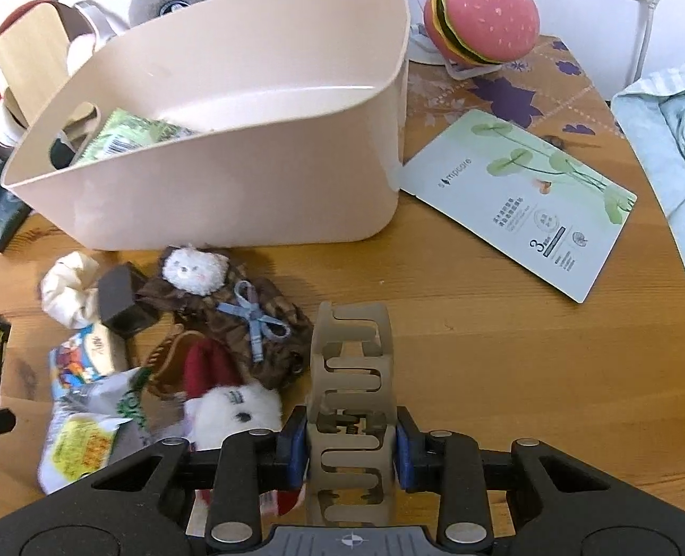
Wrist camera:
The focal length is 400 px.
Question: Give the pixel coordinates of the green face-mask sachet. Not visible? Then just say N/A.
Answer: column 518, row 192

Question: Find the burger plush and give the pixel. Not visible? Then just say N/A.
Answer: column 481, row 12

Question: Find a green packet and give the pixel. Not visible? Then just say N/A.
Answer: column 126, row 137

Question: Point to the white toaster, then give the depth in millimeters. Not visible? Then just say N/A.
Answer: N/A

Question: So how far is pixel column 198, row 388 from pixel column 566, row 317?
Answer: 221 mm

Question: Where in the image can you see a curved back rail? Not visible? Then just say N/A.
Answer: N/A

